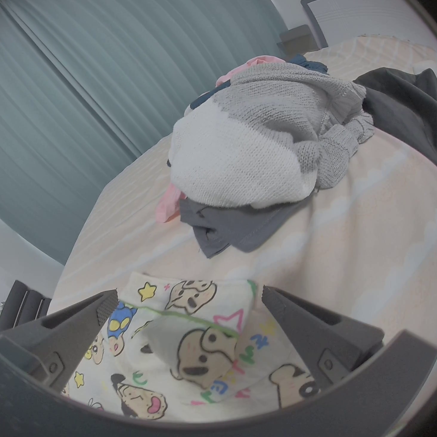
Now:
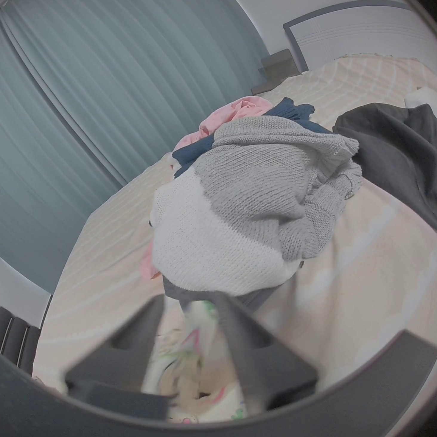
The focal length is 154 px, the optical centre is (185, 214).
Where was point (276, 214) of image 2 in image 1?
[290, 128]
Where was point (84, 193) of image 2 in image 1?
[99, 166]
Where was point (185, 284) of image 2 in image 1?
[202, 195]
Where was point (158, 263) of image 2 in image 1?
[176, 177]
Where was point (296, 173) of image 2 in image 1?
[307, 105]
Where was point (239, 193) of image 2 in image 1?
[254, 105]
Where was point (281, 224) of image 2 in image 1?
[295, 141]
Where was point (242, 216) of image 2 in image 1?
[258, 118]
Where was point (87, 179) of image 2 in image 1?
[103, 152]
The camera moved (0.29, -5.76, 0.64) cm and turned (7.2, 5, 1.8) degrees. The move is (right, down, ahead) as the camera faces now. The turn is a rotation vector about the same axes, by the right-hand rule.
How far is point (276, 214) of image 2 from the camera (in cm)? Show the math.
Match in image 1: (290, 128)
Lens distortion: too large to triangulate
Depth ≈ 10.5 cm
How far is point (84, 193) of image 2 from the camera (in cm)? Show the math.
Match in image 1: (99, 166)
Lens distortion: too large to triangulate
Depth ≈ 110.4 cm
